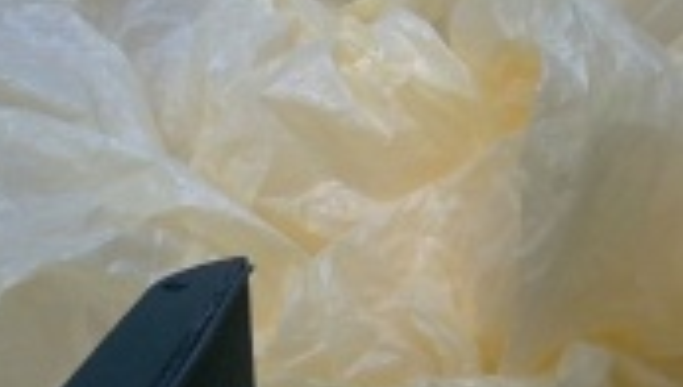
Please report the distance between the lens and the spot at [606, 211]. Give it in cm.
About 16.6 cm.

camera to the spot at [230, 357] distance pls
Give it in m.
About 0.094 m.

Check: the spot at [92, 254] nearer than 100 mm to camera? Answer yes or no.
No.

